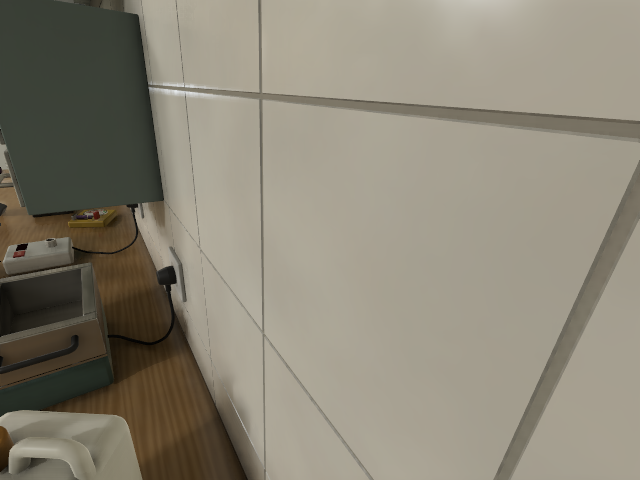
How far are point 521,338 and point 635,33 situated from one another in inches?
3.22

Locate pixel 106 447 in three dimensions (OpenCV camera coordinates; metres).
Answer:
(-0.197, 0.192, 0.299)

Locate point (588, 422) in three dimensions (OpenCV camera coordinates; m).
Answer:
(0.075, 0.051, 0.090)

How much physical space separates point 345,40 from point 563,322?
134 millimetres

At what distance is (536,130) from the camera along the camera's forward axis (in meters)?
0.088

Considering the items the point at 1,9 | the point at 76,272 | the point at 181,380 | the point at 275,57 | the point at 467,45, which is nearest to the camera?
the point at 467,45

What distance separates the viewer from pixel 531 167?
0.090 m

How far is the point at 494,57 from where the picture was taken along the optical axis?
9.3 cm

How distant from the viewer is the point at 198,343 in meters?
0.599

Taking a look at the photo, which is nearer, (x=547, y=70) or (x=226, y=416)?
(x=547, y=70)

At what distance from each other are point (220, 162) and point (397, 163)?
22.3 centimetres

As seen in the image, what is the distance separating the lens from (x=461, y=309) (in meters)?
0.118

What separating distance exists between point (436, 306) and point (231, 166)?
0.726 ft

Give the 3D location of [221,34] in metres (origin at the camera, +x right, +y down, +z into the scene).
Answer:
(-0.076, -0.159, 0.251)

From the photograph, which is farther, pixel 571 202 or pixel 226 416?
pixel 226 416

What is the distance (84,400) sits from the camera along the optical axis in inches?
21.92

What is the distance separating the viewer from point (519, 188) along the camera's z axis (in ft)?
0.308

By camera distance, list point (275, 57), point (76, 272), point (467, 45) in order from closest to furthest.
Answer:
1. point (467, 45)
2. point (275, 57)
3. point (76, 272)

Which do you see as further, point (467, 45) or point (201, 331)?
point (201, 331)

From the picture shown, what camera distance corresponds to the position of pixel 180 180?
1.542ft

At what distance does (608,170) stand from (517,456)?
0.097 metres

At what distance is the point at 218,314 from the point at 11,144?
15.71 inches

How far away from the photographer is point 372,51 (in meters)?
0.130
